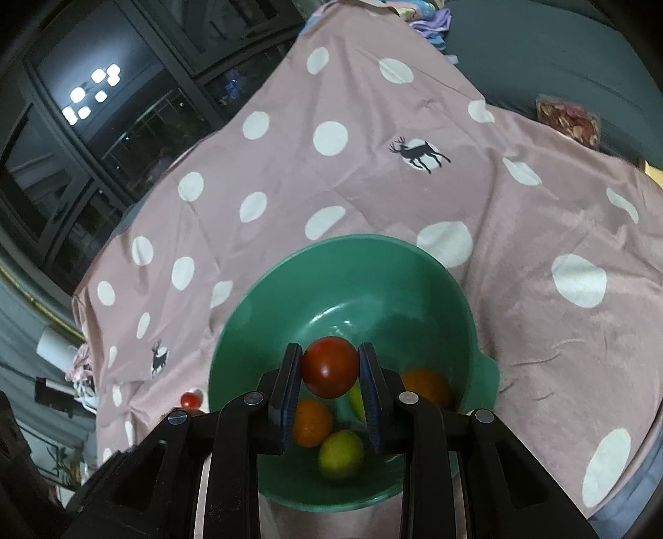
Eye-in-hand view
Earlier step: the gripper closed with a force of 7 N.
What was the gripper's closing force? 7 N
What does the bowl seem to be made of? Plastic
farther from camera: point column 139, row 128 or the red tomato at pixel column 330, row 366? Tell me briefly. Point column 139, row 128 is the more distant one.
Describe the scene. A black two-jaw gripper holds a round red item, apparently a tomato, above a green bowl containing orange and green fruit. The bowl sits on a pink cloth with white dots and dark deer prints. A window showing reflected lights is on the left, and a bag of brown pieces lies at the upper right.
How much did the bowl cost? Can't tell from the photo.
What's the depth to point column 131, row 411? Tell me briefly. I'd say 29.9 cm.
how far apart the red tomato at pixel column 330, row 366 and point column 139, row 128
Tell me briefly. Around 131.3 cm.
